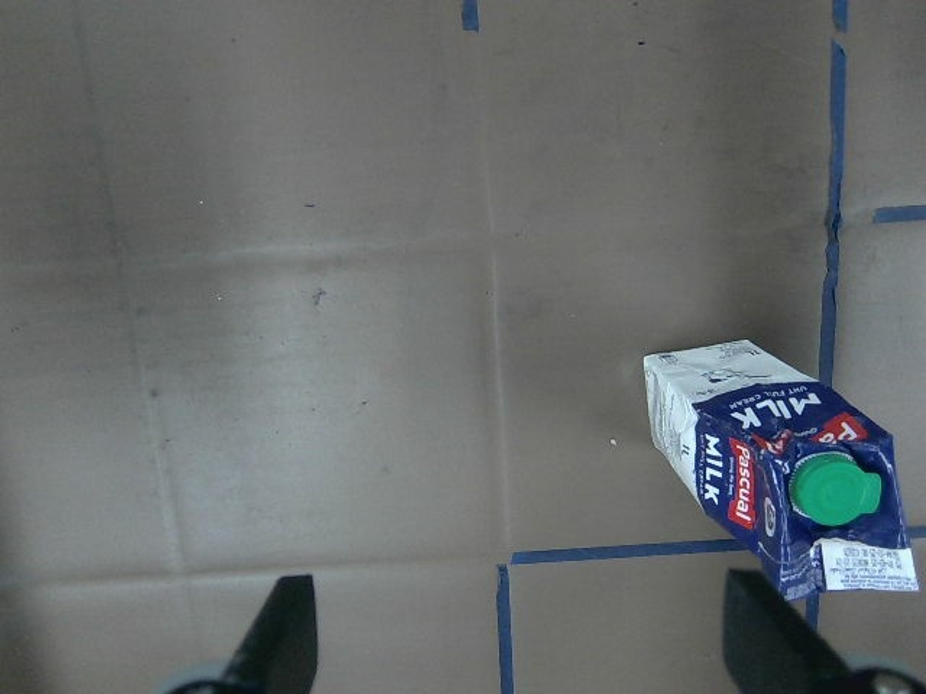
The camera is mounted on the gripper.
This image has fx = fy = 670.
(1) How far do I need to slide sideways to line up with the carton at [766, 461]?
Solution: 12.2 cm right.
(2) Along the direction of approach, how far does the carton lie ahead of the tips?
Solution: Around 14.4 cm.
